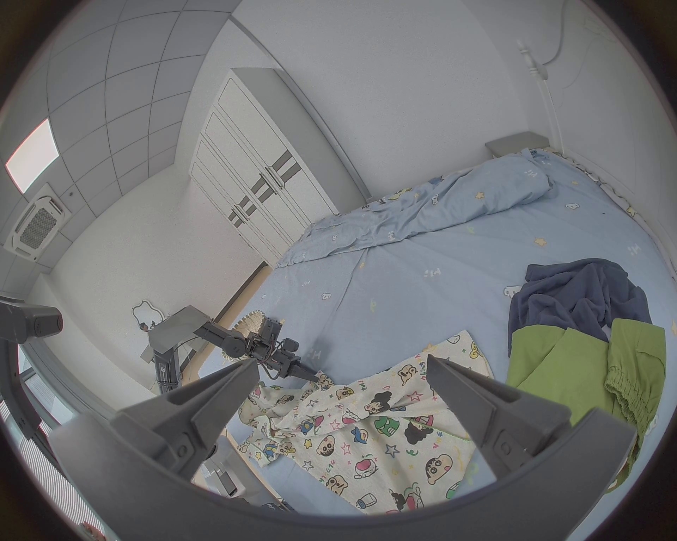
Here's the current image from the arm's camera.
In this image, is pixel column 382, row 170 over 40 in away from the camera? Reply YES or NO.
YES
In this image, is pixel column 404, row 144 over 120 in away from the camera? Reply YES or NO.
NO
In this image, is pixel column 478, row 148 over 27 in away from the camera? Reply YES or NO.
YES
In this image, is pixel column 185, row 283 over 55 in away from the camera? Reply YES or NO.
YES
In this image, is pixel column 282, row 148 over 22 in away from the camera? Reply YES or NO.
YES
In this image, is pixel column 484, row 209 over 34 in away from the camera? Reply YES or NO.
NO
